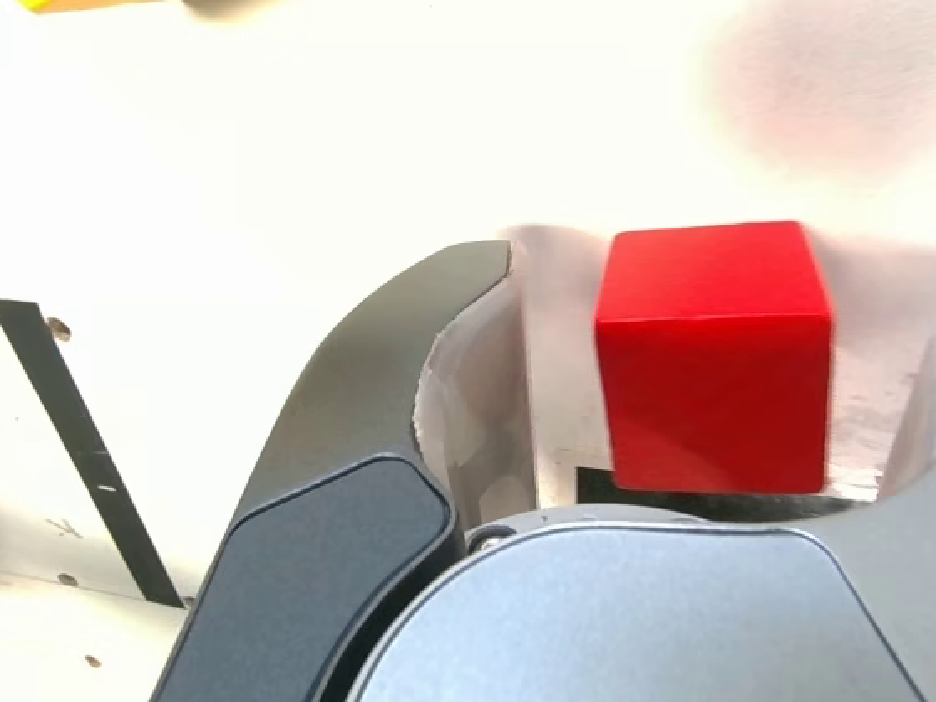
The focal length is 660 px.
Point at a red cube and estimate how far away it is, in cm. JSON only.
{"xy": [712, 317], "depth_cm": 11.0}
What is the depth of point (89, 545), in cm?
27.2
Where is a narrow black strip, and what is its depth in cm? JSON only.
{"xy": [24, 325], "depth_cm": 21.3}
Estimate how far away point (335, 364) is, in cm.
9.0
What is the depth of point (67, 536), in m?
0.273
